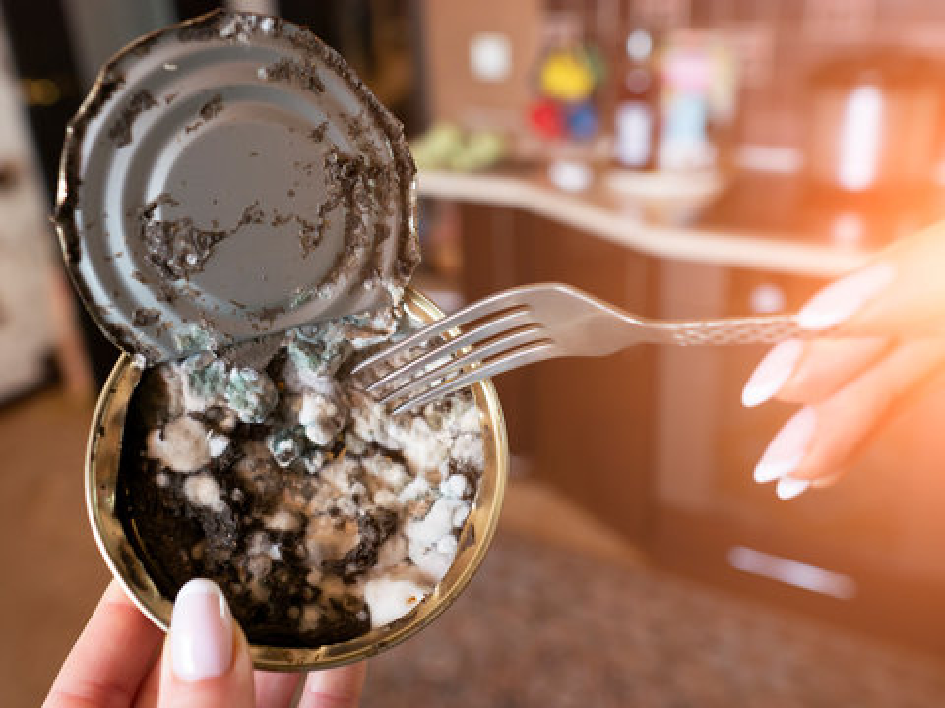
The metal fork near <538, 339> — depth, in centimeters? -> Around 27.8 centimeters
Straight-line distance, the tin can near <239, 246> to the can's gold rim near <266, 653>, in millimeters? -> Around 90 millimeters
